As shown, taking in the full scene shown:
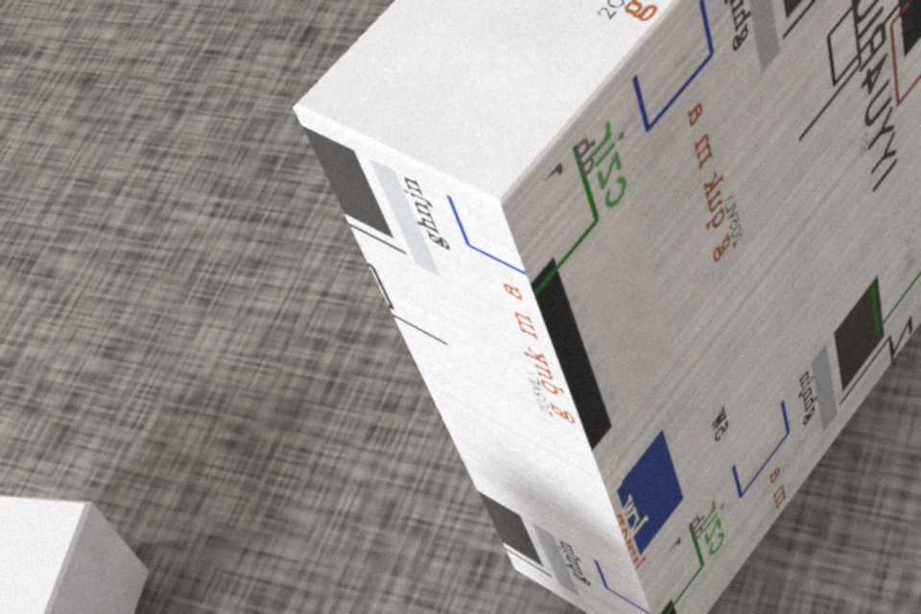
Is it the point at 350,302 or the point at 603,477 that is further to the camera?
the point at 350,302

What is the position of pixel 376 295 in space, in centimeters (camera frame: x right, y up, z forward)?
(-2.9, 0.4, 62.6)

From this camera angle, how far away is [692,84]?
390mm

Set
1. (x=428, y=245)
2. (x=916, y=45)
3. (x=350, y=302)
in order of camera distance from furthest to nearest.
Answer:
(x=350, y=302) > (x=916, y=45) > (x=428, y=245)

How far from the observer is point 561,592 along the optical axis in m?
0.533

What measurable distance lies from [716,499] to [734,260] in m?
0.083

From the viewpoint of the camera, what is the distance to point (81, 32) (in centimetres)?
75.1

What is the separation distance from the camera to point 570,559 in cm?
50.2

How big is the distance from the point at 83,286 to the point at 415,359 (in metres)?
0.245

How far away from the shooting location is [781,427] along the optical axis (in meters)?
0.509

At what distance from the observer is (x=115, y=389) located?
0.631 metres

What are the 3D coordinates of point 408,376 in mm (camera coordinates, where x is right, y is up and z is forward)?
(-18, -23, 602)

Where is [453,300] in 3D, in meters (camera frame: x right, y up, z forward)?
(-0.002, 0.001, 0.408)

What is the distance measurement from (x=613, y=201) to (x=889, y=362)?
0.202 m

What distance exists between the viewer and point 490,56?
375mm

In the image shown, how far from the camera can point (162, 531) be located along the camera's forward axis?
589 mm

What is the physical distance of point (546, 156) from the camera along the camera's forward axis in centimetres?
35.7

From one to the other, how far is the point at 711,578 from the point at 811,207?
0.117m

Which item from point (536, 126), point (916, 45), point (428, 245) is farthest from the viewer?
point (916, 45)

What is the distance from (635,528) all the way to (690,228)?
0.087 meters

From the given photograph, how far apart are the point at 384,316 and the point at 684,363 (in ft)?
0.639
